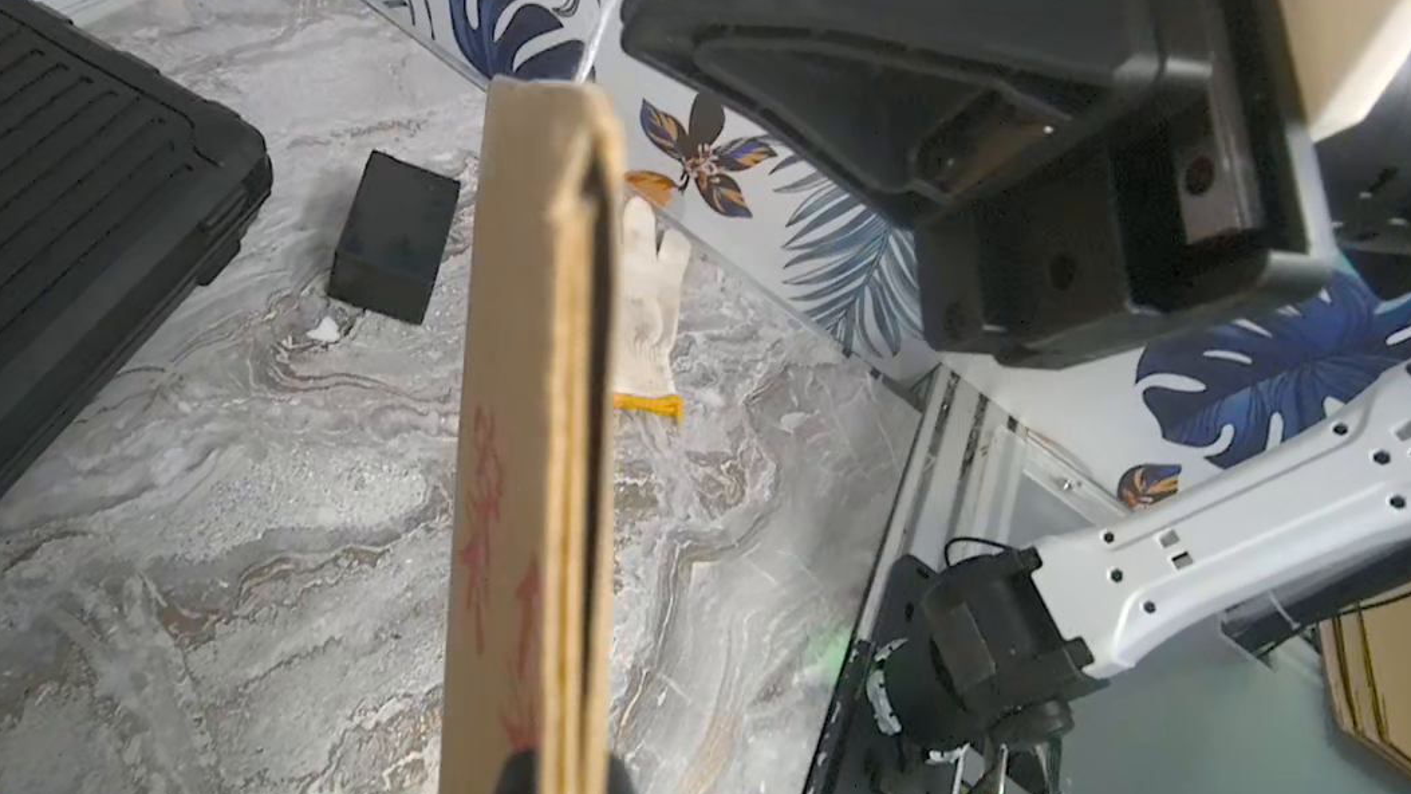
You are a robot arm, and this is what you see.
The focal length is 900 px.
(1) Width across the small black box seen at (391, 248), please. I need it in inches. No need to be exact. Format: JSON
Solution: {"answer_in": 3}
(2) How long would a straight line from the small black box seen at (391, 248) to the white glove seen at (658, 264) be? I need it in inches. No need to be exact. Format: JSON
Solution: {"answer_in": 9}
(3) How much length does the small black box seen at (391, 248) have? I need it in inches. No need to be exact. Format: JSON
Solution: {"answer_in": 4}
